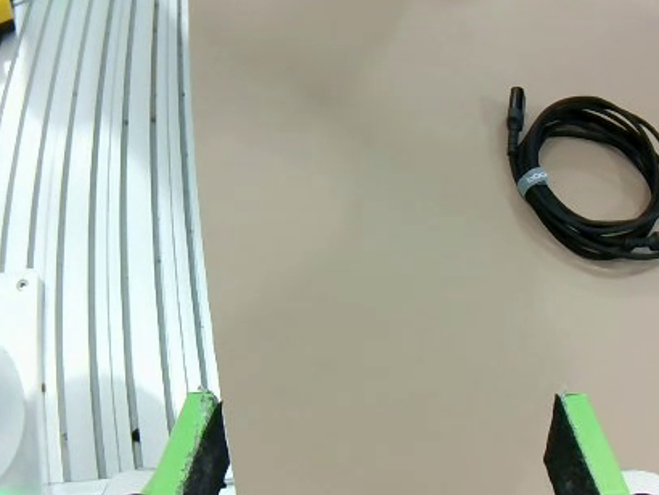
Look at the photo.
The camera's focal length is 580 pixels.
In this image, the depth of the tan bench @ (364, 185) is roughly 14.6 inches.
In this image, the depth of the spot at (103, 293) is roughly 18.7 inches.
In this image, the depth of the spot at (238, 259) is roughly 13.2 inches.
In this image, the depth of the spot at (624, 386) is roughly 12.4 inches.
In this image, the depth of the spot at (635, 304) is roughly 13.5 inches.
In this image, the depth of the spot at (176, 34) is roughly 25.4 inches.
